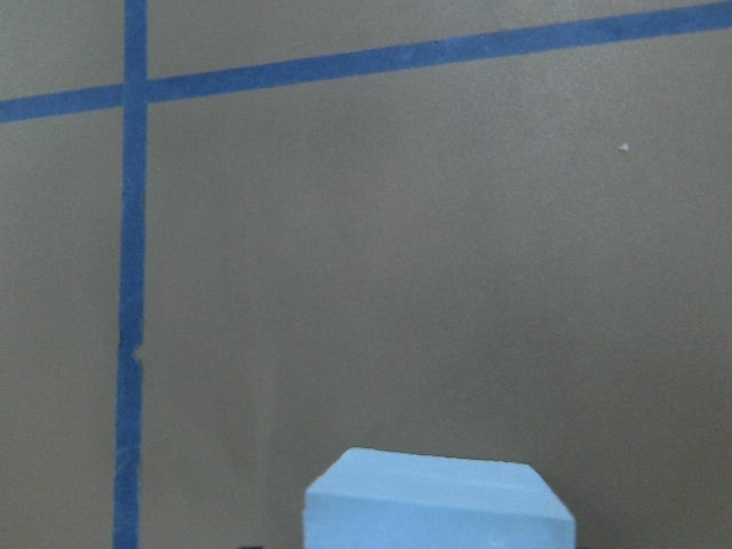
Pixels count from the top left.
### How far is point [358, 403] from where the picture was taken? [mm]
I'd estimate 180mm.

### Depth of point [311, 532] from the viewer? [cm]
About 11.9cm.

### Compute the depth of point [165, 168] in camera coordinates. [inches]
Somewhere near 8.0in.

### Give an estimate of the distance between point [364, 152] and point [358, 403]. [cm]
9.0cm

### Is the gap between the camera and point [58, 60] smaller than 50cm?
yes

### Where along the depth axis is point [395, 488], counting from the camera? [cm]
Maybe 12.8cm.

